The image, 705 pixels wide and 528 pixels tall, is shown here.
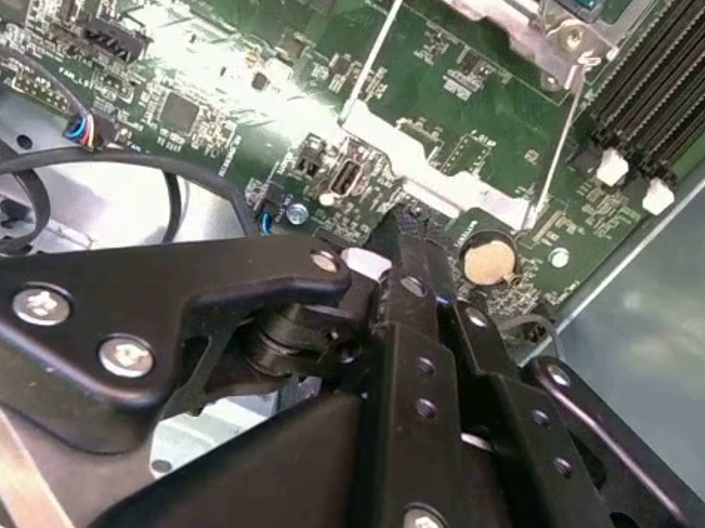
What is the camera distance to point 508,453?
86mm

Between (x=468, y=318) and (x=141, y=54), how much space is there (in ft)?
0.453

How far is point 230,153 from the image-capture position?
0.209 metres

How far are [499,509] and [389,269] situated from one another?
60 millimetres

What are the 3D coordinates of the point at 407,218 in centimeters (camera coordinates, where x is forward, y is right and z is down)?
(16.1, 1.5, -1.2)

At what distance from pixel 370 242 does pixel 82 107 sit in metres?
0.101

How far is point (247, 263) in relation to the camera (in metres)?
0.101

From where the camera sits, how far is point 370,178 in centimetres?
21.2

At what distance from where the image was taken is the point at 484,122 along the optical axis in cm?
19.8

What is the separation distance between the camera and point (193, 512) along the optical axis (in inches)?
2.30

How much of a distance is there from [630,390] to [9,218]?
25.6 cm

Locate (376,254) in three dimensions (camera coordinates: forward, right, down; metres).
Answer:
(0.154, 0.006, -0.002)

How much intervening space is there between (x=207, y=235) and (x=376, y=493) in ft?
0.635

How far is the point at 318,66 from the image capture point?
0.191 metres

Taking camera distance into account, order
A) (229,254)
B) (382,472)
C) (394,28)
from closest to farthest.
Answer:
(382,472) → (229,254) → (394,28)

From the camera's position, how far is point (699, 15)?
0.580 ft

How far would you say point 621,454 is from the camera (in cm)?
10.0

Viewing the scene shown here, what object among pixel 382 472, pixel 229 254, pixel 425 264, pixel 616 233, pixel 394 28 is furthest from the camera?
pixel 616 233

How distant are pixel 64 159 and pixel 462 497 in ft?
0.595

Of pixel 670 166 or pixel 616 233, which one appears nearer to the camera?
pixel 670 166

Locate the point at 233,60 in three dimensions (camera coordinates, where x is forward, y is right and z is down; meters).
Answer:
(0.191, -0.038, -0.065)

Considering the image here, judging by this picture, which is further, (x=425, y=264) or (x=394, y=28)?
(x=394, y=28)

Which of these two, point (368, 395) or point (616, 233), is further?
point (616, 233)
